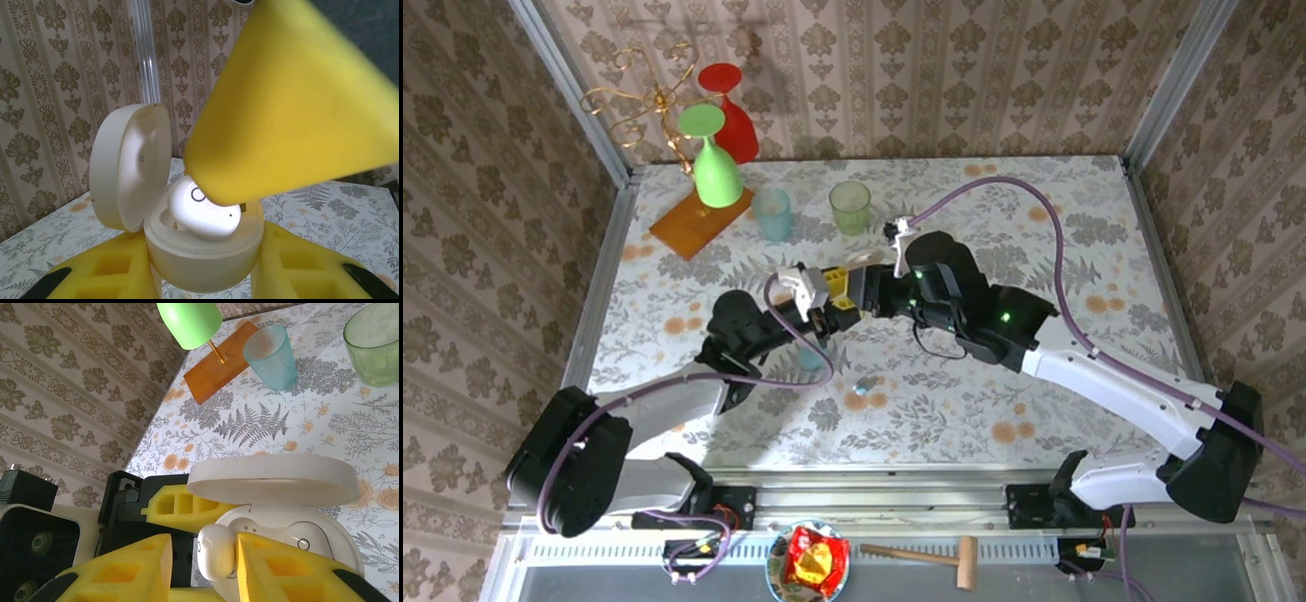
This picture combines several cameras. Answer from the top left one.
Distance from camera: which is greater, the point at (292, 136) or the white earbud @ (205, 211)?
white earbud @ (205, 211)
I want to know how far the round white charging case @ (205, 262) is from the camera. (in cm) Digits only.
6.1
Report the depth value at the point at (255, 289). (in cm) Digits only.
7.3
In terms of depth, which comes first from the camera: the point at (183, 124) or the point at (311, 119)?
point at (311, 119)
